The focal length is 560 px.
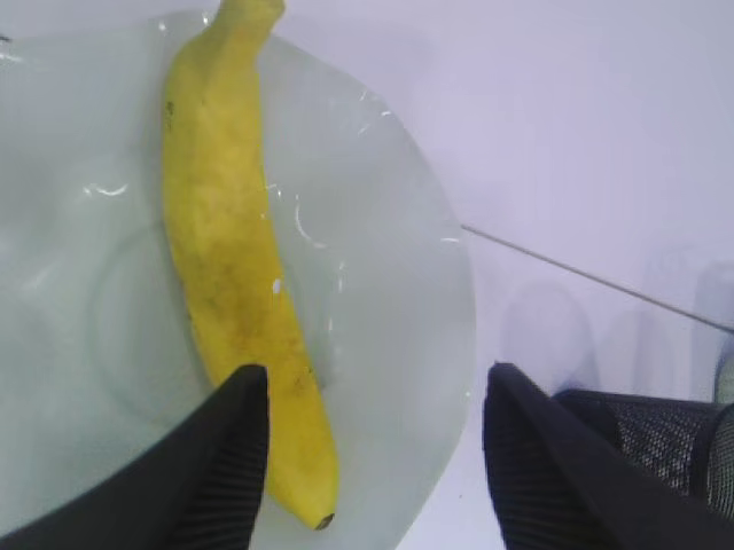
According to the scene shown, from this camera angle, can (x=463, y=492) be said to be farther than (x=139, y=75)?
Yes

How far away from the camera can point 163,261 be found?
0.223m

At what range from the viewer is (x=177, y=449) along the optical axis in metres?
0.084

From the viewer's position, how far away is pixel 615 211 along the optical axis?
0.406 meters

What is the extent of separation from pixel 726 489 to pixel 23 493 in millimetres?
285

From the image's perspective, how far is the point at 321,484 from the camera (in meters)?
0.212

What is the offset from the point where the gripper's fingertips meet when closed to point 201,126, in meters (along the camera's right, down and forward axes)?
(-0.056, -0.074, 0.062)

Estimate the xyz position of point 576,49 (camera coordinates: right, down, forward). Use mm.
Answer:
(144, -143, 392)

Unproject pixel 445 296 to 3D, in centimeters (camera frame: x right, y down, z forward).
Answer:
(3.4, 1.7, 24.5)

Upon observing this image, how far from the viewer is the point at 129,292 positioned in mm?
216

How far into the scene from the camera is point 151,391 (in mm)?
218

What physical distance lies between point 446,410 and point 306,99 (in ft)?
0.469

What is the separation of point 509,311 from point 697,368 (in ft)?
0.720

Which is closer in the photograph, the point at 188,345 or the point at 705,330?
the point at 188,345

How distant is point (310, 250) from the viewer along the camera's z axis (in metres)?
0.255

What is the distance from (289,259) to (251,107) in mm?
81

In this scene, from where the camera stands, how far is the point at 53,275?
0.201 meters

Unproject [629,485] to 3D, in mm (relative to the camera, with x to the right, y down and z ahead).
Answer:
(34, 30, 74)

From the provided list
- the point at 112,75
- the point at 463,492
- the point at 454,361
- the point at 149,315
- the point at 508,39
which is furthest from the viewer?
the point at 508,39

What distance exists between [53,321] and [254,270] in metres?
0.072

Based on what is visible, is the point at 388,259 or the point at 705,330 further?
the point at 705,330

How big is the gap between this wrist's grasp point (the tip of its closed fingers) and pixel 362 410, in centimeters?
14.6

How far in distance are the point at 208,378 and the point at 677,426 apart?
228 millimetres

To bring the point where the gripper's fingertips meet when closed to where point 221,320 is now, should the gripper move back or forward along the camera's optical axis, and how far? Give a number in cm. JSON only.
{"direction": "forward", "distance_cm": 8.2}

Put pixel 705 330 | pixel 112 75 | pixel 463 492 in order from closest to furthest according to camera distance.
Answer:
1. pixel 112 75
2. pixel 463 492
3. pixel 705 330

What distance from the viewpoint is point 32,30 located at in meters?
0.206

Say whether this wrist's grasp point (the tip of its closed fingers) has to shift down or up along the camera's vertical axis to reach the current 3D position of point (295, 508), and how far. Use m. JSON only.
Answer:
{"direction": "down", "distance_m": 0.060}
